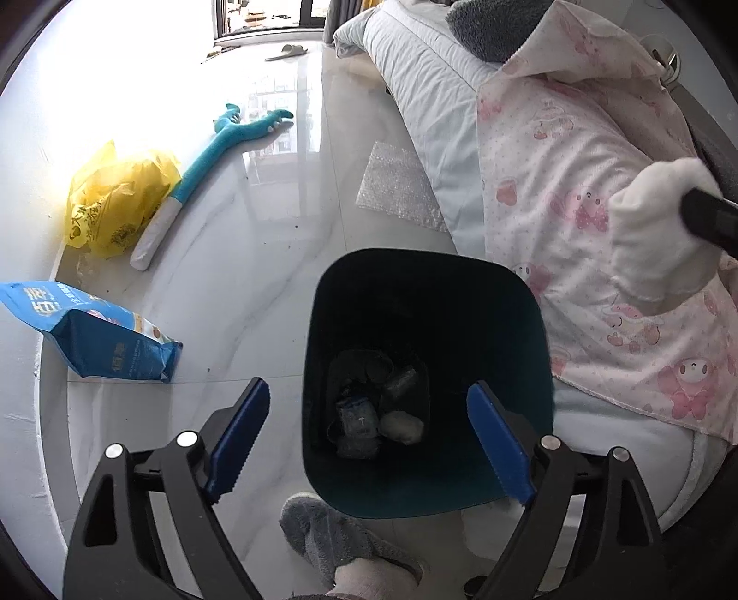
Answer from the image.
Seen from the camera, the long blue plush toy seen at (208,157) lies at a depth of 59.1 centimeters.
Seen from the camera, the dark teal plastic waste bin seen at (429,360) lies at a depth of 46.8 centimeters.
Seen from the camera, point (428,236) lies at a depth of 61.9 centimeters.
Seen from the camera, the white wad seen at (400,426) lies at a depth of 41.6 centimeters.
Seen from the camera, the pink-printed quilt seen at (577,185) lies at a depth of 18.8 centimeters.
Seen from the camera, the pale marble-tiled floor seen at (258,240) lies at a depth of 55.7 centimeters.
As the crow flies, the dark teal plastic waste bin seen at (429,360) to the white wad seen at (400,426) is 12.1 centimeters.
